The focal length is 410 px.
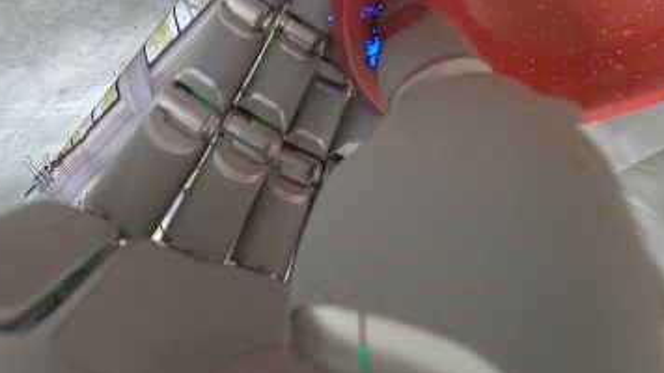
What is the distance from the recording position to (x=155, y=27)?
2.684 feet

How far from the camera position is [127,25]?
752 millimetres

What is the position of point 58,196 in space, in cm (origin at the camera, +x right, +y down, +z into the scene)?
(-51.6, 1.8, 71.9)

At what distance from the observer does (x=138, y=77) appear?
0.609m

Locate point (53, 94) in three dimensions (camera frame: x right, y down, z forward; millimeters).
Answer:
(-591, -181, 798)

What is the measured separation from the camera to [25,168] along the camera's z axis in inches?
40.03

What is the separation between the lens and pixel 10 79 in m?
0.674

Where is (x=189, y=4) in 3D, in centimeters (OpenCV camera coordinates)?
(-28.1, -33.0, 76.7)

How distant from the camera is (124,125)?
62.7 cm

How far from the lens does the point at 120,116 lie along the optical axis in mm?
628

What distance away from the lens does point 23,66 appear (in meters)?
0.664

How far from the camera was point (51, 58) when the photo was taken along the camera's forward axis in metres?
0.693
